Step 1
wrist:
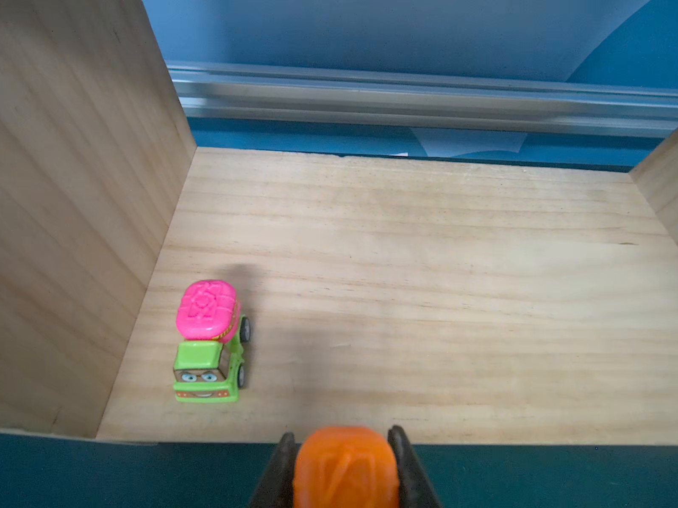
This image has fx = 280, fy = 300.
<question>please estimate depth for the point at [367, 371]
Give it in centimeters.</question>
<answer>~15.2cm.</answer>
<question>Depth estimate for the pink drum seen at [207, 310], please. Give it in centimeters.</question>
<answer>~13.0cm.</answer>
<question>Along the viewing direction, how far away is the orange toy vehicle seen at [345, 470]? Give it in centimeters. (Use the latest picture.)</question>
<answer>~6.2cm.</answer>
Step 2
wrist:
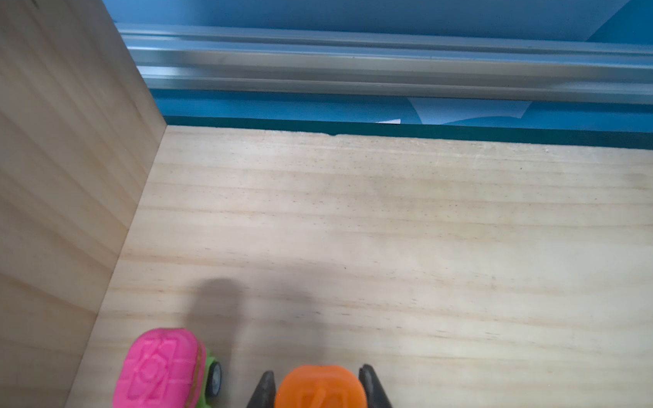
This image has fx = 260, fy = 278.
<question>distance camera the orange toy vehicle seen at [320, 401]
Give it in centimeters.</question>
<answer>~6.7cm.</answer>
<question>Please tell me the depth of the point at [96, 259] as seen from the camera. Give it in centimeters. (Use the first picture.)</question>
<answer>~13.5cm.</answer>
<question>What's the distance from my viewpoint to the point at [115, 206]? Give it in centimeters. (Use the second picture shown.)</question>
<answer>~13.5cm.</answer>
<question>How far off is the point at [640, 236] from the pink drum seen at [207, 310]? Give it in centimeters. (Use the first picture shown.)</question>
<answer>~31.3cm.</answer>
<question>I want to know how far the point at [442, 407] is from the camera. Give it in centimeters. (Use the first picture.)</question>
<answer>~14.5cm.</answer>
